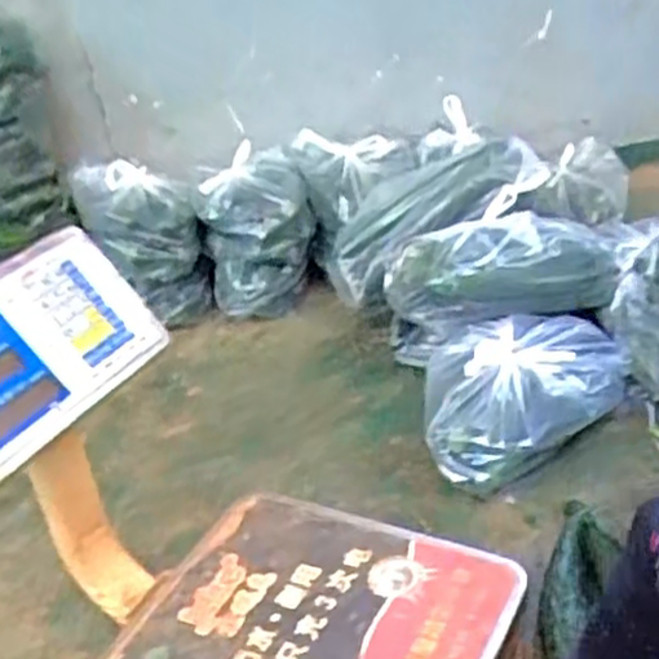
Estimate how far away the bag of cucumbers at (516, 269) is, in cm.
126.3
